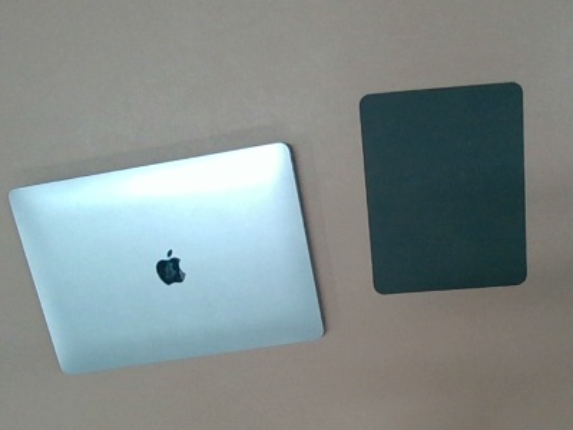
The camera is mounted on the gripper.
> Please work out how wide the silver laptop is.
21.2 centimetres
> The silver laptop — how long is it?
30.4 centimetres
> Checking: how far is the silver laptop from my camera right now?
59.4 centimetres
